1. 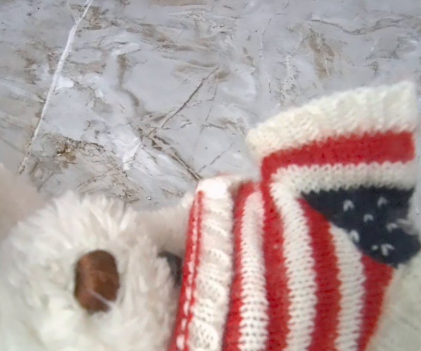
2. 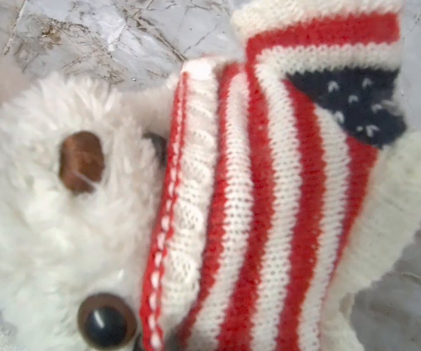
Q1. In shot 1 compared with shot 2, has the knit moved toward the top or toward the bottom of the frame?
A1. toward the bottom

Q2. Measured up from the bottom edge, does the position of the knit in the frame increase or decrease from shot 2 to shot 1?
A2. decrease

